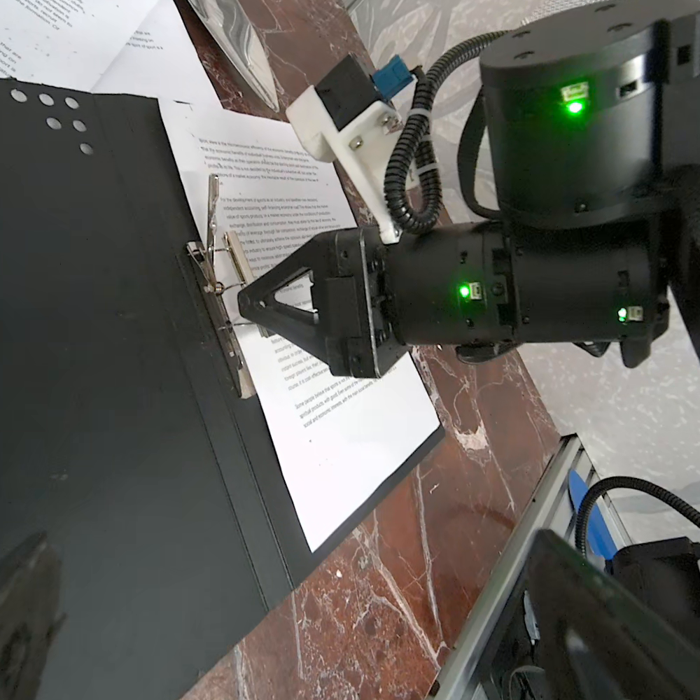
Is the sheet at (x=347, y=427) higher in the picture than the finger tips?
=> Yes.
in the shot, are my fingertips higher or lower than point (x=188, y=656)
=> In the shot, the fingertips appear higher than point (x=188, y=656).
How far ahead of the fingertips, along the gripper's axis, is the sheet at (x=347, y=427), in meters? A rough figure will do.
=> 0.21 meters in the pointing direction.
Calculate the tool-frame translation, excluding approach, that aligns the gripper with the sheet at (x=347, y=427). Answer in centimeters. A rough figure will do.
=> Go 5 centimeters right and 16 centimeters down.
